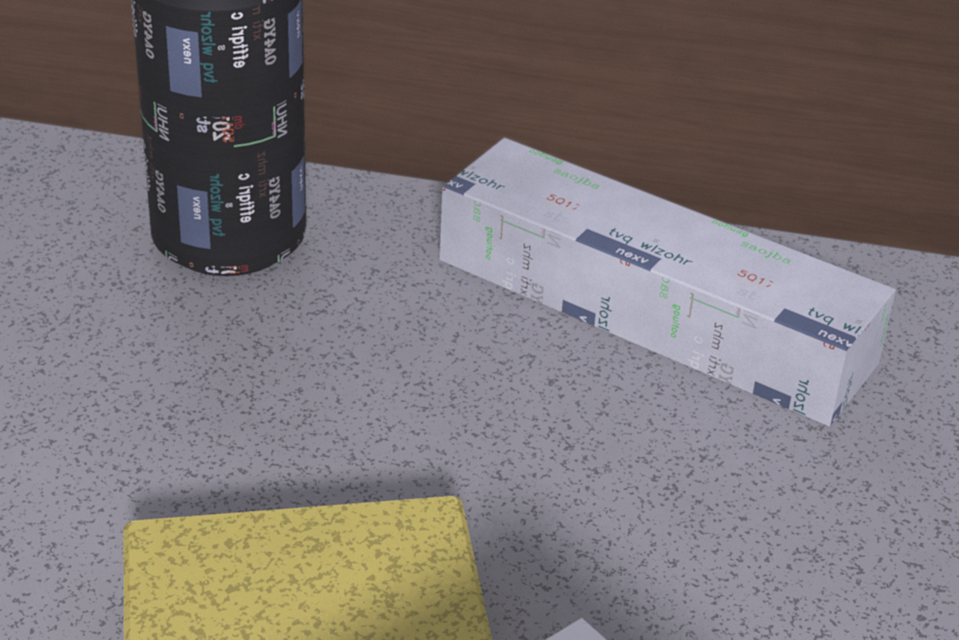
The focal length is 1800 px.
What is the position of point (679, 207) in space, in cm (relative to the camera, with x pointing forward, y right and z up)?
(73.8, 8.2, 4.6)

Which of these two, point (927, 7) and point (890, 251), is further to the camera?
point (927, 7)

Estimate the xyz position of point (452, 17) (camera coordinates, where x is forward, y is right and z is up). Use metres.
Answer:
(2.440, -0.037, 0.410)

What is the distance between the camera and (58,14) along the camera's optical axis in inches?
94.42

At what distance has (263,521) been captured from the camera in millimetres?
590

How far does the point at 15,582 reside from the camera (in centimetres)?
61.1

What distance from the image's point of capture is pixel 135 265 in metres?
0.755

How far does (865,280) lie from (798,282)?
27 millimetres

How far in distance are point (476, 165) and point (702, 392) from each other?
138mm

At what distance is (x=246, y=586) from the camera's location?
1.862 feet

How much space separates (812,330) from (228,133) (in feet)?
0.779

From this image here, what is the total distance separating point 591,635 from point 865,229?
5.592 ft

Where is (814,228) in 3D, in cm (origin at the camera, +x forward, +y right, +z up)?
(208.3, 38.8, 10.5)

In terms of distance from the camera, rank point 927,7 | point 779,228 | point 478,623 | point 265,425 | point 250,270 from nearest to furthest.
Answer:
point 478,623
point 265,425
point 250,270
point 779,228
point 927,7

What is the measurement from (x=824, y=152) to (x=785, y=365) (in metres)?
1.571

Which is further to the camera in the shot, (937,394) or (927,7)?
(927,7)

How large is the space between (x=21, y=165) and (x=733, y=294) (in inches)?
13.04

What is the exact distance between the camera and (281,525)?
58.9 cm

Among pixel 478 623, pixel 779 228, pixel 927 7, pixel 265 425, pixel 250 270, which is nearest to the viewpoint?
pixel 478 623

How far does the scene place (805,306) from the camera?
2.260 ft

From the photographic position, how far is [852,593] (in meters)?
0.625

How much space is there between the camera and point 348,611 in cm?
56.1
